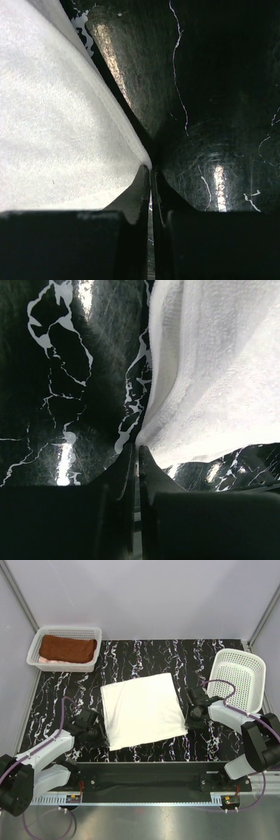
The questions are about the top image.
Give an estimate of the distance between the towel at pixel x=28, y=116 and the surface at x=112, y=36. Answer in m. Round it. 0.07 m
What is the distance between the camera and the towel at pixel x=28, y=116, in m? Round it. 0.14 m or so.
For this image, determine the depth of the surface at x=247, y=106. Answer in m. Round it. I'd estimate 0.11 m.
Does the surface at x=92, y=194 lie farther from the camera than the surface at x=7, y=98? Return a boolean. true
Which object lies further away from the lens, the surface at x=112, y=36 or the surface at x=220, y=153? The farther one is the surface at x=220, y=153.
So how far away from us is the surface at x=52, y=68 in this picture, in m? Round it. About 0.12 m.
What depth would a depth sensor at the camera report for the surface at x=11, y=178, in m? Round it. Approximately 0.18 m.
